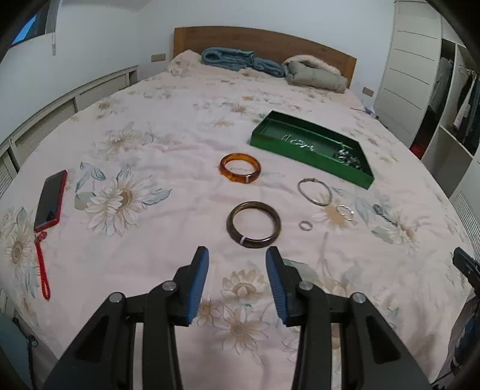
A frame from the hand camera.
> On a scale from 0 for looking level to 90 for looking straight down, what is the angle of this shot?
~45°
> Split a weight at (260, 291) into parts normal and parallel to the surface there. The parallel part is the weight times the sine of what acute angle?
~0°
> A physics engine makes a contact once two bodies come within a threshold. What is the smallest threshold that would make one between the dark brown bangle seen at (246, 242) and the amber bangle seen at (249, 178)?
~52mm
